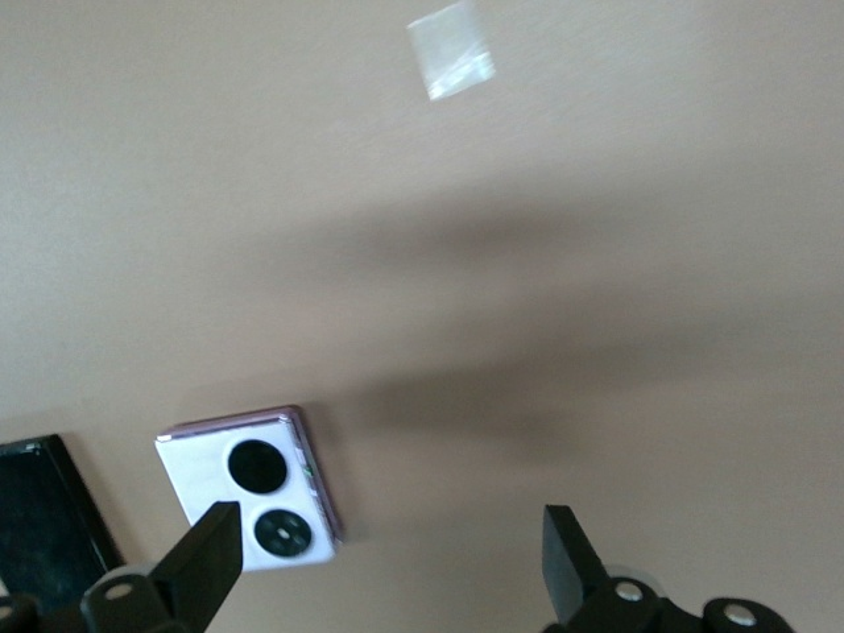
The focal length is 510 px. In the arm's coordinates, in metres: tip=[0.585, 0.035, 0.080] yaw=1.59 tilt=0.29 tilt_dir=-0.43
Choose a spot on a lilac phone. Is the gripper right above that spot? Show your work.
Lilac phone: pixel (253, 488)
Where the gripper would land: (427, 390)
Offset right in the image ≈ -0.087 m
Offset up in the image ≈ -0.049 m
Image right, in the arm's axes = (cos(yaw), sin(yaw)) = (cos(1.59), sin(1.59)) = (-0.019, 1.000)
Image up, in the arm's axes = (-sin(yaw), cos(yaw)) = (-1.000, -0.019)
Move = offset right * image right + offset up * image up = -0.087 * (-0.019, 1.000) + (-0.049) * (-1.000, -0.019) = (0.051, -0.086) m
Target = tip + move = (0.585, 0.035) + (0.051, -0.086) = (0.636, -0.051) m
Length of the move = sqrt(0.051^2 + (-0.086)^2) = 0.100 m
Lined up (within 0.02 m)? 0.100 >= 0.02, so no
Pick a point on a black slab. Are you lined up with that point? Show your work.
Black slab: pixel (48, 508)
Where the gripper would land: (427, 390)
Offset right in the image ≈ -0.213 m
Offset up in the image ≈ -0.074 m
Image right, in the arm's axes = (cos(yaw), sin(yaw)) = (cos(1.59), sin(1.59)) = (-0.019, 1.000)
Image up, in the arm's axes = (-sin(yaw), cos(yaw)) = (-1.000, -0.019)
Move = offset right * image right + offset up * image up = -0.213 * (-0.019, 1.000) + (-0.074) * (-1.000, -0.019) = (0.078, -0.212) m
Target = tip + move = (0.585, 0.035) + (0.078, -0.212) = (0.663, -0.177) m
Length of the move = sqrt(0.078^2 + (-0.212)^2) = 0.226 m
Lined up (within 0.02 m)? 0.226 >= 0.02, so no
